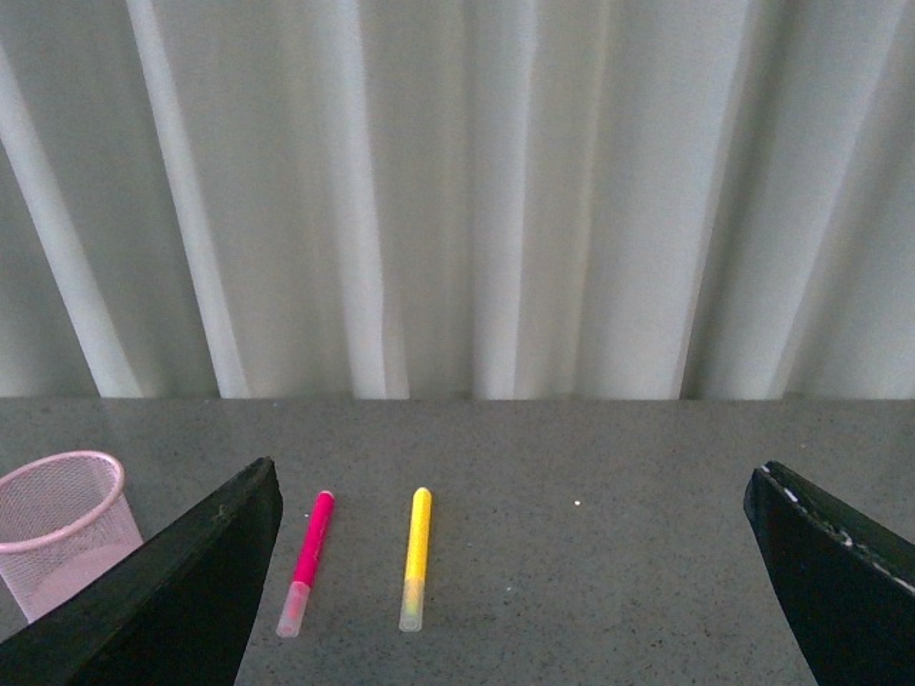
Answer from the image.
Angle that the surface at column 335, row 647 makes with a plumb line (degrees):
90 deg
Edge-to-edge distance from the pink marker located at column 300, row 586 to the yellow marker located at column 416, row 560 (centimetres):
7 cm
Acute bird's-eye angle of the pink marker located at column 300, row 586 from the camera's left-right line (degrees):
88 deg
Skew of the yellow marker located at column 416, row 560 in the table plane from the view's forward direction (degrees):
2 deg
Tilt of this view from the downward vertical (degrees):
62 deg
